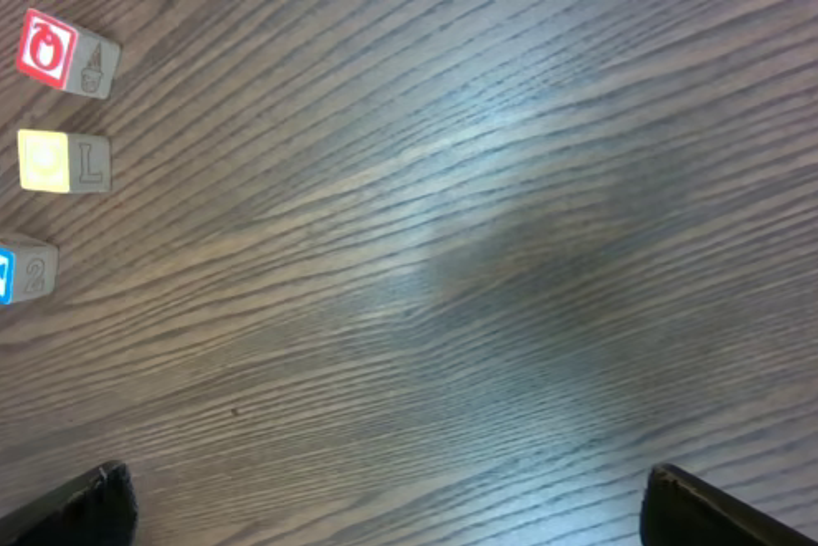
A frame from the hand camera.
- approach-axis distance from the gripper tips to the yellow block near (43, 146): 200 millimeters
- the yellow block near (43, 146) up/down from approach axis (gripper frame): 28 millimeters up
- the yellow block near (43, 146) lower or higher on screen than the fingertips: Higher
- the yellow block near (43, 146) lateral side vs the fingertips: Left
